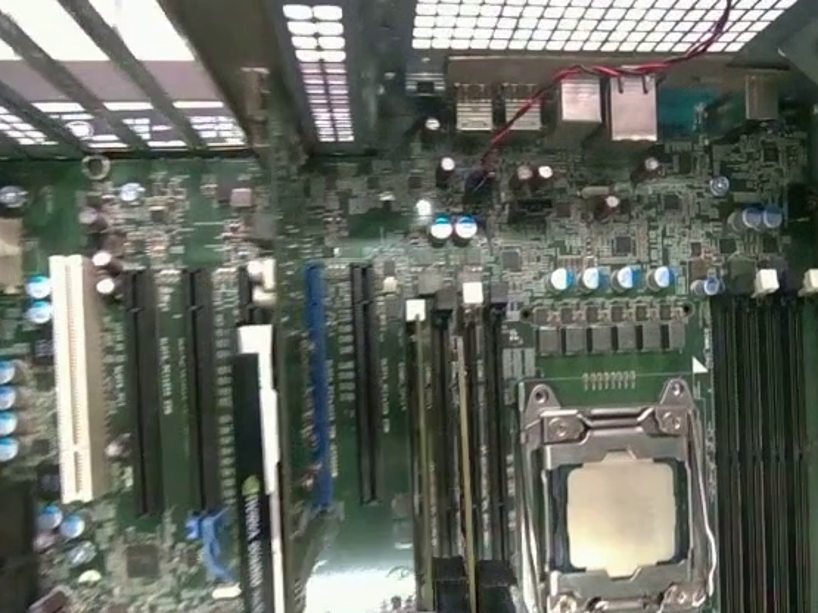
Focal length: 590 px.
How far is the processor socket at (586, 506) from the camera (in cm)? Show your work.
Real size ≈ 7.6 cm
Endpoints: (519, 508), (707, 504)
Size in pixels = √((707 − 519)² + (508 − 504)²) = 188 px
Distance from the camera = focal length × real size / size in pixels = 590 × 7.6 / 188 = 23.9 cm
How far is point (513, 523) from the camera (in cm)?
22.7
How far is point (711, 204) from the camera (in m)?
0.235
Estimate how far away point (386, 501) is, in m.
0.224
